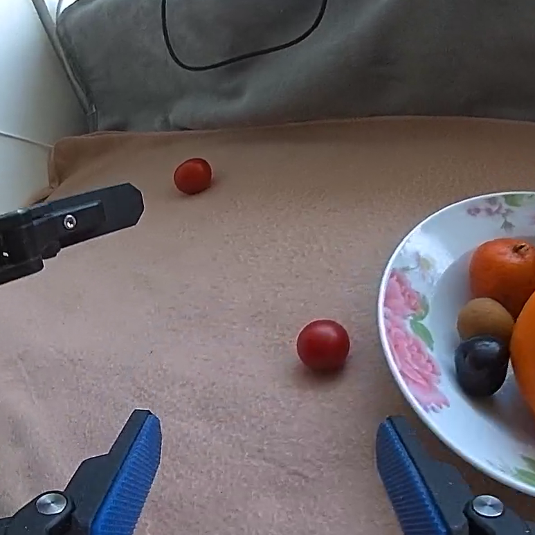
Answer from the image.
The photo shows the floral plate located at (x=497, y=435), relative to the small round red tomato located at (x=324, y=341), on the right.
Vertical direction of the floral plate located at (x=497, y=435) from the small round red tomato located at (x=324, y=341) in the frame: down
